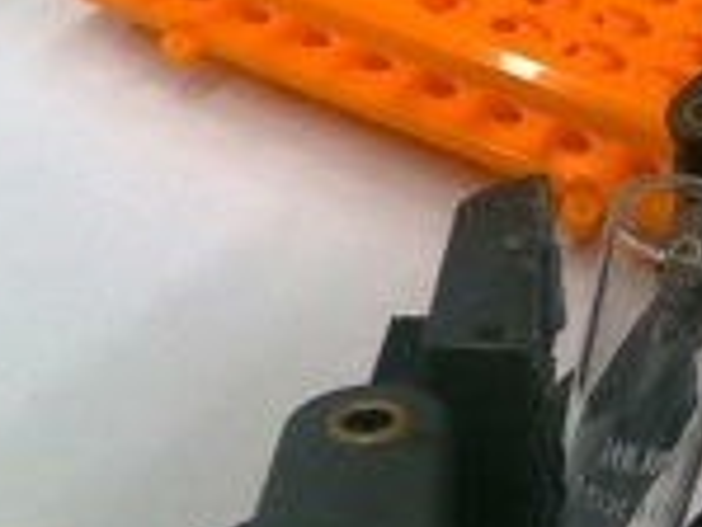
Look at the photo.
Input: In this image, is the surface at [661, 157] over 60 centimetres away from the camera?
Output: No.
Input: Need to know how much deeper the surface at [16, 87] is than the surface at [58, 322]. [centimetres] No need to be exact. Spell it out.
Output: Seven centimetres.
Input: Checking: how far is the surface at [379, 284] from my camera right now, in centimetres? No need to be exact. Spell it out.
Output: Twenty-eight centimetres.
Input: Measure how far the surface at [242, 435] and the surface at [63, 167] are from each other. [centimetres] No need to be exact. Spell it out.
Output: Eleven centimetres.
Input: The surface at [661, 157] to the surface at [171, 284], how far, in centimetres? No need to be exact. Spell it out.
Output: Thirteen centimetres.
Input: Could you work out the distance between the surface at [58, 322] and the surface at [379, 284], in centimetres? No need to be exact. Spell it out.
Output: Eight centimetres.
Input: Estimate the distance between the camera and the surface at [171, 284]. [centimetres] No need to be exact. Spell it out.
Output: Twenty-eight centimetres.
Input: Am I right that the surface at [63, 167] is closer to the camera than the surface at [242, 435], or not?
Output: No.
